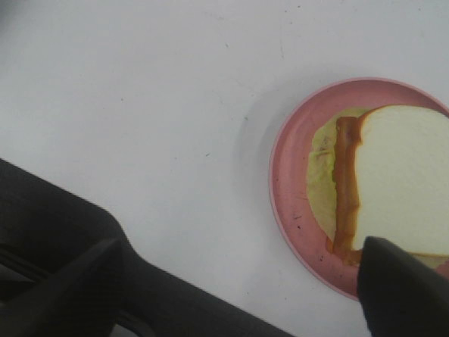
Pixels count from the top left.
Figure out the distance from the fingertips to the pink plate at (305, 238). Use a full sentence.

Measured from the fingertips, the pink plate at (305, 238) is 24.2 centimeters away.

